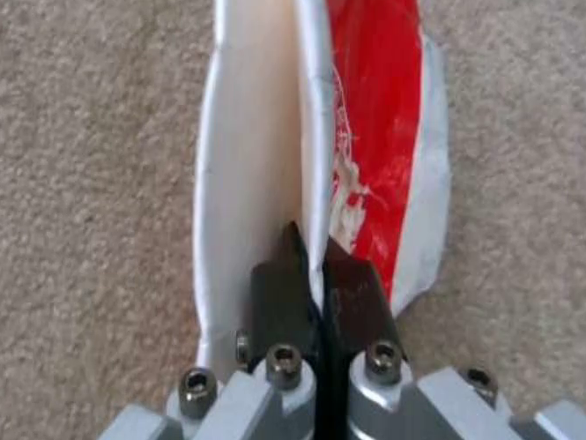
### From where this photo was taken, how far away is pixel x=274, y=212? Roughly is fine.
From the lens, pixel x=274, y=212 is about 13 centimetres away.

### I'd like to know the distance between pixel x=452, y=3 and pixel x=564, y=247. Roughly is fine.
In the real scene, pixel x=452, y=3 and pixel x=564, y=247 are separated by 9 centimetres, point to point.

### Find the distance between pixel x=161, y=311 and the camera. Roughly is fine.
Measured from the camera, pixel x=161, y=311 is 13 centimetres away.

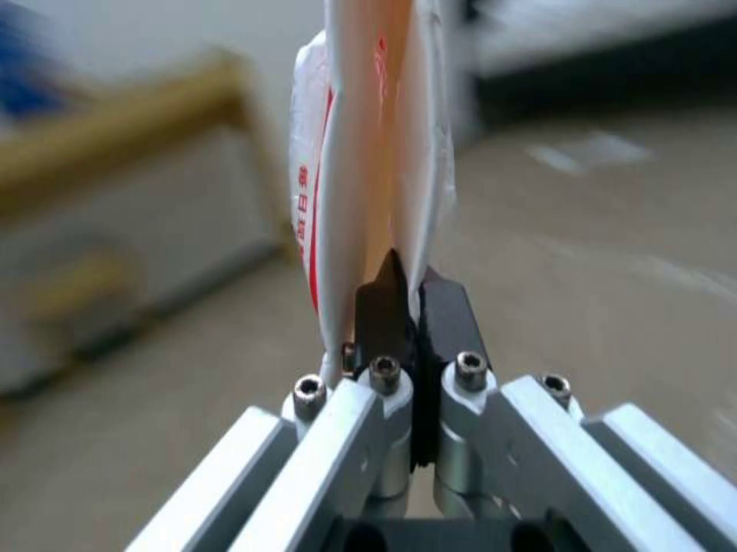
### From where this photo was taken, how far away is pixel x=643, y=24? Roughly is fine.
From the lens, pixel x=643, y=24 is about 166 centimetres away.

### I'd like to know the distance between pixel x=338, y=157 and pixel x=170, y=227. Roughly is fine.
In the real scene, pixel x=338, y=157 and pixel x=170, y=227 are separated by 213 centimetres, point to point.

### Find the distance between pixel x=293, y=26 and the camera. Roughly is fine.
Measured from the camera, pixel x=293, y=26 is 211 centimetres away.

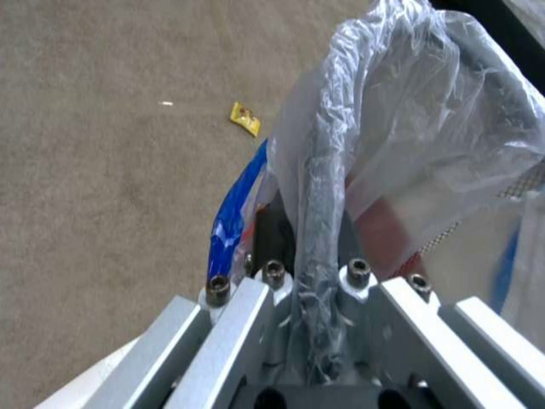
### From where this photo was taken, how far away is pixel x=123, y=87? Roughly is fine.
From the lens, pixel x=123, y=87 is about 62 centimetres away.

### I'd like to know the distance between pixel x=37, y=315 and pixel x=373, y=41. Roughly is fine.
In the real scene, pixel x=37, y=315 and pixel x=373, y=41 are separated by 50 centimetres, point to point.

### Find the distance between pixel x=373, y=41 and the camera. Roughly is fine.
Measured from the camera, pixel x=373, y=41 is 13 centimetres away.

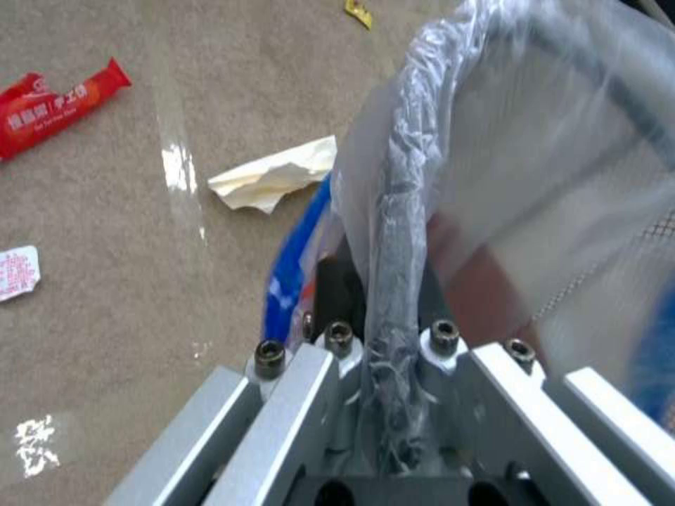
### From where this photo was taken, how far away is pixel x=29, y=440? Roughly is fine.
From the lens, pixel x=29, y=440 is about 35 centimetres away.

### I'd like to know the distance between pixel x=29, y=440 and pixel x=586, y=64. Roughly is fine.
In the real scene, pixel x=29, y=440 and pixel x=586, y=64 are separated by 51 centimetres, point to point.

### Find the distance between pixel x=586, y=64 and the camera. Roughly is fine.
Measured from the camera, pixel x=586, y=64 is 15 centimetres away.

